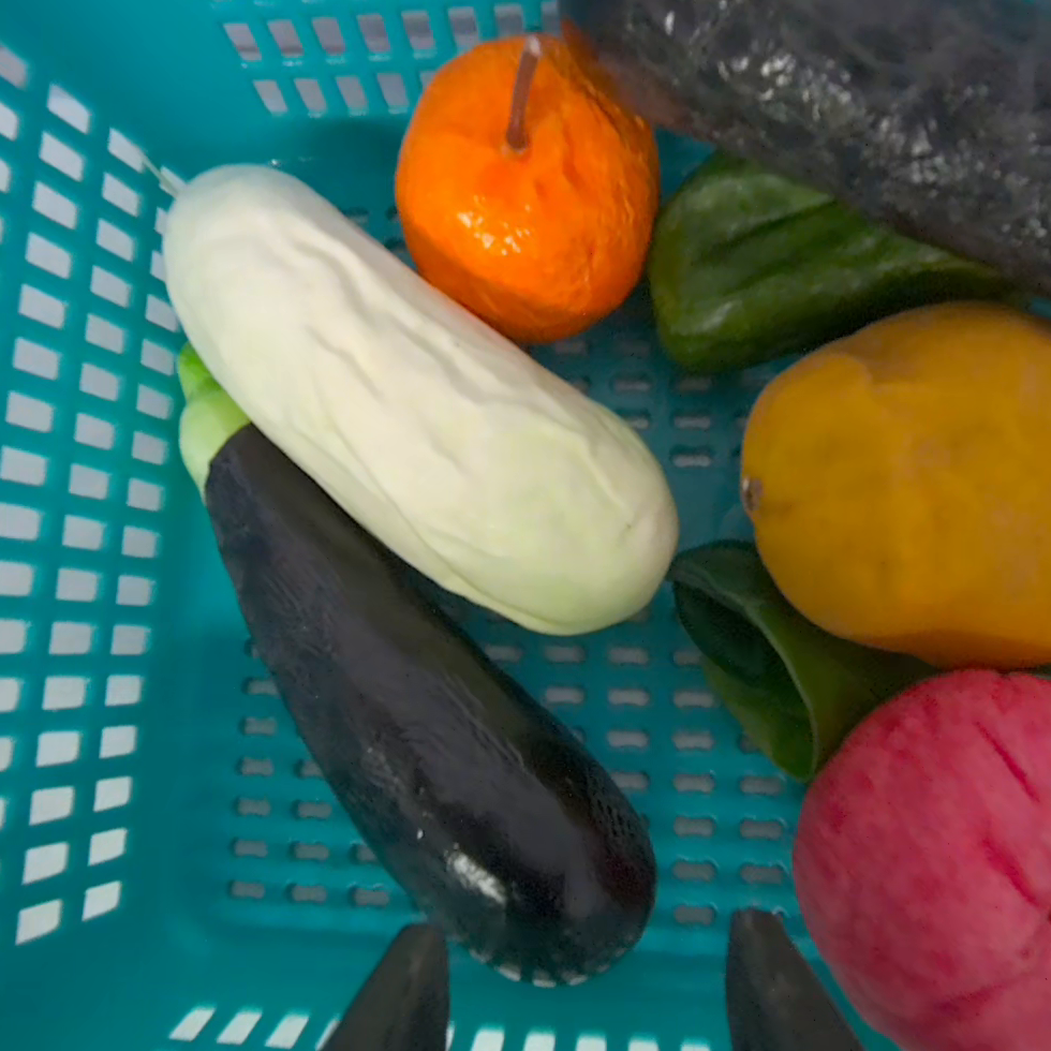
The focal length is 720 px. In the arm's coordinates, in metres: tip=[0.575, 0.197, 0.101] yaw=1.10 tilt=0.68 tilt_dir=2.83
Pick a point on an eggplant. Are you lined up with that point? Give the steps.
Eggplant: at (419, 721)
Going straight down, the gripper lands at: (601, 866)
Error right in the image ≈ -0.034 m
Error up in the image ≈ 0.027 m
Image right, in the arm's axes = (cos(yaw), sin(yaw)) = (cos(1.10), sin(1.10)) = (0.454, 0.891)
Image up, in the arm's axes = (-sin(yaw), cos(yaw)) = (-0.891, 0.454)
Move = error right × image right + error up × image up = -0.034 × (0.454, 0.891) + 0.027 × (-0.891, 0.454) = (-0.039, -0.018) m
Goal = tip + move = (0.575, 0.197) + (-0.039, -0.018) = (0.536, 0.179) m
Length of the move = √((-0.039)² + (-0.018)²) = 0.043 m
Lined up (within 0.02 m)? 0.043 ≥ 0.02, so no
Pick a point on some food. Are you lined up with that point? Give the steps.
Food: at (993, 483)
Going straight down, the gripper lands at: (601, 866)
Error right in the image ≈ 0.066 m
Error up in the image ≈ 0.062 m
Image right, in the arm's axes = (cos(yaw), sin(yaw)) = (cos(1.10), sin(1.10)) = (0.454, 0.891)
Image up, in the arm's axes = (-sin(yaw), cos(yaw)) = (-0.891, 0.454)
Move = error right × image right + error up × image up = 0.066 × (0.454, 0.891) + 0.062 × (-0.891, 0.454) = (-0.025, 0.087) m
Goal = tip + move = (0.575, 0.197) + (-0.025, 0.087) = (0.550, 0.284) m
Length of the move = √((-0.025)² + 0.087²) = 0.091 m
Lined up (within 0.02 m)? 0.091 ≥ 0.02, so no
